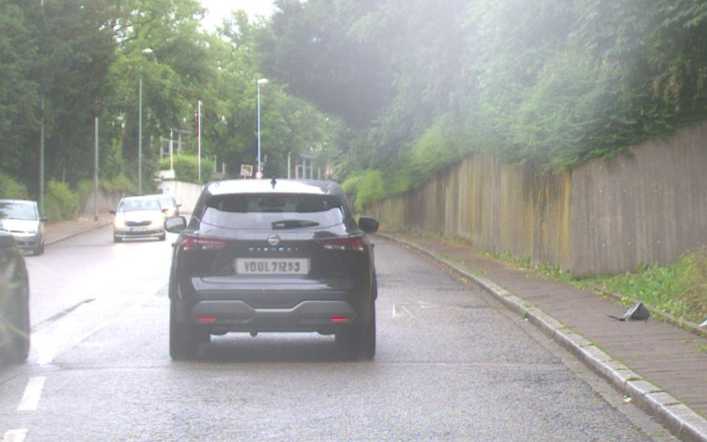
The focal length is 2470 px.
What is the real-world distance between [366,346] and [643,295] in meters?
10.1

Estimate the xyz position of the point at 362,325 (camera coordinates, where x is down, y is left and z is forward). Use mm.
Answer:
(875, -71, 20860)

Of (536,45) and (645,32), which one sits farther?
(536,45)

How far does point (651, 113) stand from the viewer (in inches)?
1491

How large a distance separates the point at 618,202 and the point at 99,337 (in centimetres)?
1409

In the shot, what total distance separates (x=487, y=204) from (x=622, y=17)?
104ft

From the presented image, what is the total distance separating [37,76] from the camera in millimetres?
69701

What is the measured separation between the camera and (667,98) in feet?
125

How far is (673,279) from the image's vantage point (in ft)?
101

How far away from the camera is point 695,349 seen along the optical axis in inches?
862

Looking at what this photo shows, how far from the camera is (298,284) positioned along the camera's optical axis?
67.9ft

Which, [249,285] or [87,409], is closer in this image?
[87,409]

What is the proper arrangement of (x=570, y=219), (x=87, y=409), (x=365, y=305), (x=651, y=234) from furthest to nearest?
1. (x=570, y=219)
2. (x=651, y=234)
3. (x=365, y=305)
4. (x=87, y=409)

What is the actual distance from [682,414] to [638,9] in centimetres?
1827

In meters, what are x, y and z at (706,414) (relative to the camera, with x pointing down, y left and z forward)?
(1.22, -2.24, 15.68)

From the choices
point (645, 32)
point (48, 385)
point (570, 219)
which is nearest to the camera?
point (48, 385)

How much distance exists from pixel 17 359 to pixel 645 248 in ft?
64.7

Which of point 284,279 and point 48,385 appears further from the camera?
point 284,279

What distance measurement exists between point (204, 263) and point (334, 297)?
113 centimetres

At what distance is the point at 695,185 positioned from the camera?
124ft

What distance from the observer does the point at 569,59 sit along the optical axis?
135 feet

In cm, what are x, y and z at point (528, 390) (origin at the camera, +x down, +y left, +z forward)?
(128, -134, 1882)

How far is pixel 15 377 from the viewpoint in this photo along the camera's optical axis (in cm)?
1935
